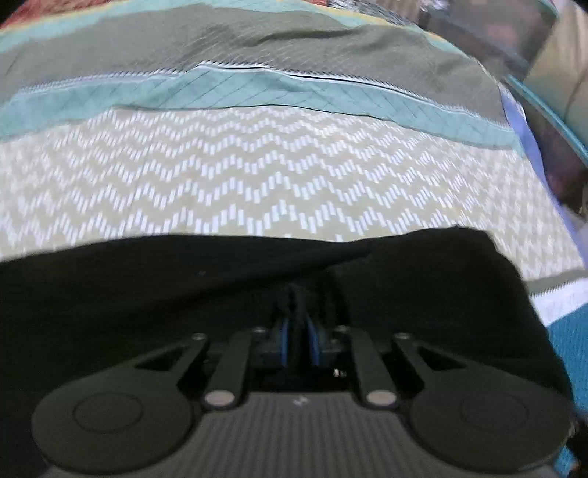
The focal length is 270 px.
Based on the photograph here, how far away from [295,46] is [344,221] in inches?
12.43

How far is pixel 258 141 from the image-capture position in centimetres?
26.4

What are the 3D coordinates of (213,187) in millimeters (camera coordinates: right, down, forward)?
(-75, -53, 221)

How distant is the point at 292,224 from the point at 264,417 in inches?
6.45

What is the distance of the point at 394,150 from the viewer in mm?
299

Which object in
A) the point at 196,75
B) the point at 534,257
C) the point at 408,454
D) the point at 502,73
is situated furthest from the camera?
the point at 502,73

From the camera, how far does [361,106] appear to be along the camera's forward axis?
13.06 inches

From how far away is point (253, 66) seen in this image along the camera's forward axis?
311 millimetres

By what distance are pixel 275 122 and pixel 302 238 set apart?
0.537 feet

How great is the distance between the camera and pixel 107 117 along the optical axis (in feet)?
0.827

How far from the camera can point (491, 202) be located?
0.288m

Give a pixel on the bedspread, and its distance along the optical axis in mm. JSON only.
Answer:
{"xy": [276, 176], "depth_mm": 235}

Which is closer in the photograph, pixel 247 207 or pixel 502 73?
pixel 247 207

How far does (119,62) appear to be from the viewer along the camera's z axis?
26.6 cm

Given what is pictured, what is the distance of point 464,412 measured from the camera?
4.9cm

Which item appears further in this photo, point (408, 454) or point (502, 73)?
point (502, 73)

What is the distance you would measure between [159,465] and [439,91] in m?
0.548

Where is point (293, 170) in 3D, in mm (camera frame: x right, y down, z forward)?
(-7, -73, 243)
